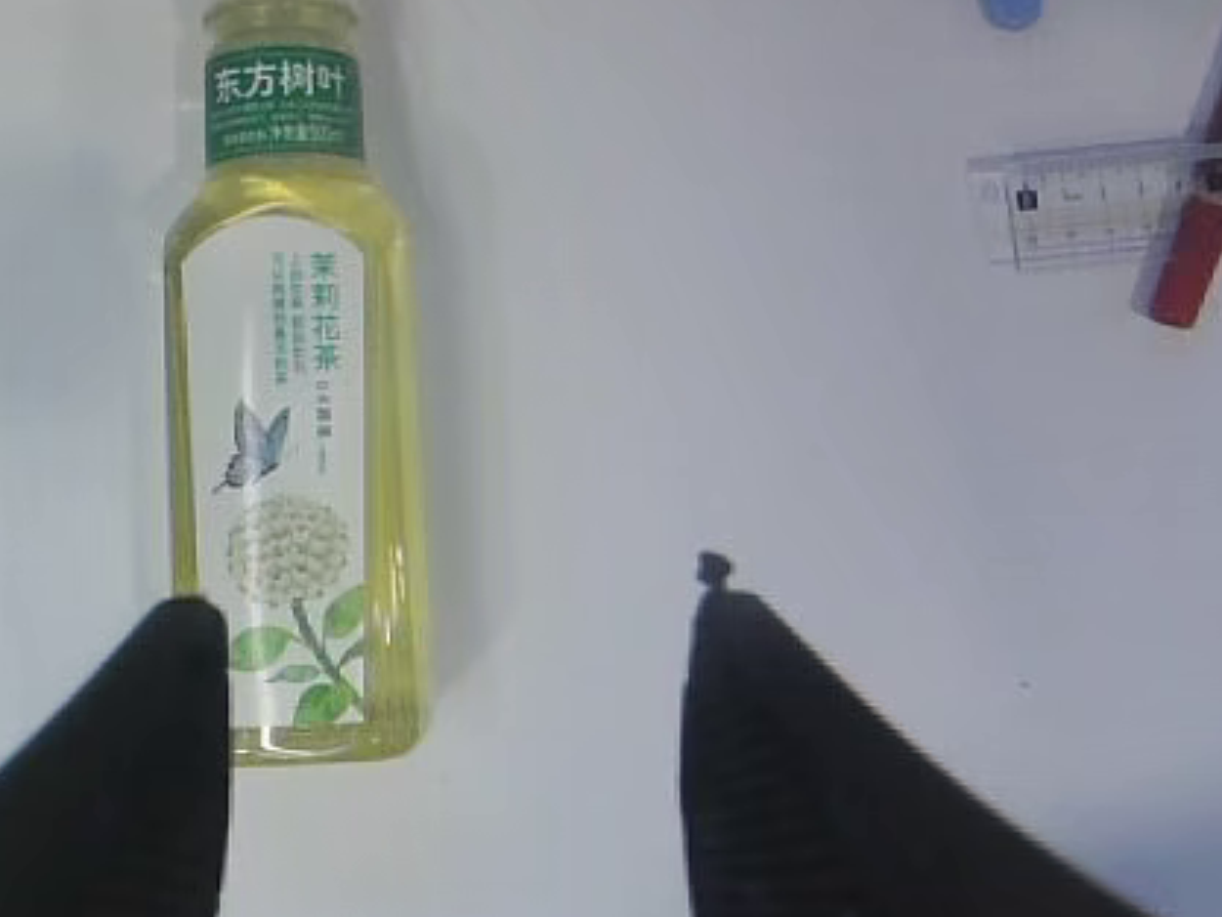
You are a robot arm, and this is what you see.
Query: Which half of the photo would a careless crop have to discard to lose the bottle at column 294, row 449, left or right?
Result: left
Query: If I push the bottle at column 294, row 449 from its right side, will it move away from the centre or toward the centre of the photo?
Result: away from the centre
